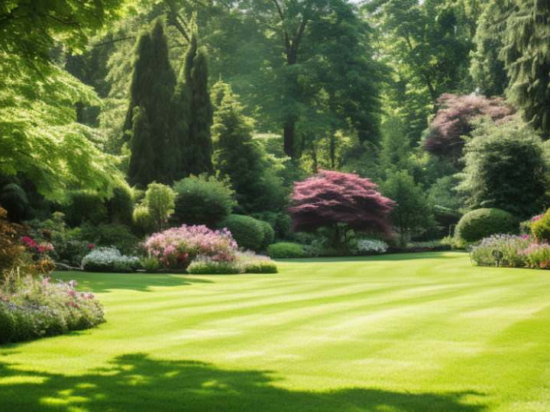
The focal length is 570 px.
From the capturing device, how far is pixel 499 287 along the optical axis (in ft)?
37.5

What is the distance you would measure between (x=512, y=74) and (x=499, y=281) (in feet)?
61.0

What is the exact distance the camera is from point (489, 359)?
5624 millimetres

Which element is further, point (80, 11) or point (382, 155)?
point (382, 155)

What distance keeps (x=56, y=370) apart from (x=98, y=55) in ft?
133

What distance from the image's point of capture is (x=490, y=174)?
25.1 metres

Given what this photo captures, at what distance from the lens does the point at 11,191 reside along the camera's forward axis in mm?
18356

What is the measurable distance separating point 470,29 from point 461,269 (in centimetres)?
3393

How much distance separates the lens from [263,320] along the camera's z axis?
26.1 ft

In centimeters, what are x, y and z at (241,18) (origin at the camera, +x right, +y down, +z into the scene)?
(-246, -1359, 4119)

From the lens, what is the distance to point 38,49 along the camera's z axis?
6063mm

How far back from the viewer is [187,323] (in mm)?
7972

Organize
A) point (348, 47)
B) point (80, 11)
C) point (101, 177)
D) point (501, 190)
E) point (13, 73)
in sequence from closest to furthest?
1. point (80, 11)
2. point (13, 73)
3. point (101, 177)
4. point (501, 190)
5. point (348, 47)

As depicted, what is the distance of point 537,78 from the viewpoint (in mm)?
26673

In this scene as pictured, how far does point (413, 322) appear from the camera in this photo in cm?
765

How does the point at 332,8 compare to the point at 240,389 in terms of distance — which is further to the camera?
the point at 332,8

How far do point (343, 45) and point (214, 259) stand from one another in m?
27.4

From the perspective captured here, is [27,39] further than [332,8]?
No

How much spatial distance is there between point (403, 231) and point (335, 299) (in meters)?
21.7

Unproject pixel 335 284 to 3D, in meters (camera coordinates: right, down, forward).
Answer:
(1.35, 1.76, 12.60)

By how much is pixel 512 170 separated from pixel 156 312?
20.2 meters

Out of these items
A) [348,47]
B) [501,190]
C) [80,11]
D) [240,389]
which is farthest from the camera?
[348,47]

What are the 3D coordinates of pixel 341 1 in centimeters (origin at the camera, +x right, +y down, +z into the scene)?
(485, -1482, 4106)
